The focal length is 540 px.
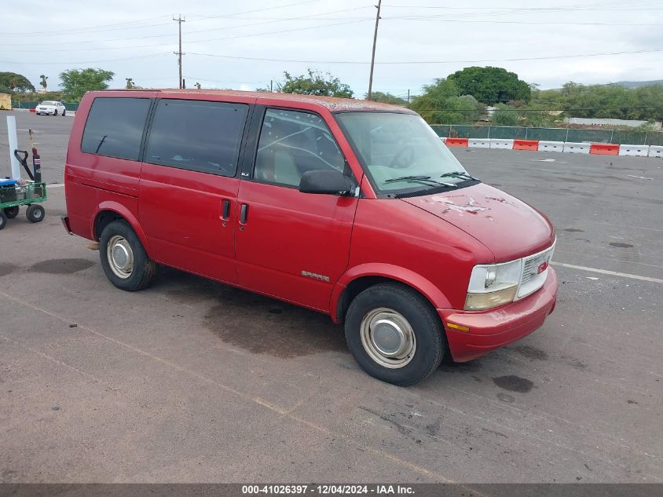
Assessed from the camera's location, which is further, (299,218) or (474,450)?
(299,218)

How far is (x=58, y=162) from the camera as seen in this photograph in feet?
50.7

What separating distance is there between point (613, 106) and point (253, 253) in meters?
70.6

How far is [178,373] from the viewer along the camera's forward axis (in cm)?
408

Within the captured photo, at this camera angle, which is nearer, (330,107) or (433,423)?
(433,423)

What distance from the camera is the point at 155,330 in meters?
4.83

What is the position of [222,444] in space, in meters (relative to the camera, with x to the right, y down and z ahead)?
(-0.65, 1.17, 3.25)

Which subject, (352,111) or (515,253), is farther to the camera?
(352,111)

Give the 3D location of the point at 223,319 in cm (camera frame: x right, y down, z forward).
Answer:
(-102, 67, 515)

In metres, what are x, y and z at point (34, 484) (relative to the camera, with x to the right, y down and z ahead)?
(-1.57, 1.25, 2.87)

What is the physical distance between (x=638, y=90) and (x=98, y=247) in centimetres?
7672

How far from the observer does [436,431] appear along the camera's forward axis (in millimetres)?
3472

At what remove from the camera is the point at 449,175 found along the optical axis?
475 centimetres

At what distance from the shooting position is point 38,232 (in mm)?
8199

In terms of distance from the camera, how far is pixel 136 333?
4.74 meters

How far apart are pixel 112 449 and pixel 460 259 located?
2.42 m

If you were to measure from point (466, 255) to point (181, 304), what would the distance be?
3117 millimetres

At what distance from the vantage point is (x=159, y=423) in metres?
3.43

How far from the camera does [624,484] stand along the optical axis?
9.99 feet

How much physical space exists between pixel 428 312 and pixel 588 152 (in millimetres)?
31531

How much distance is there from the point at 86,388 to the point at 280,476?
1677 mm
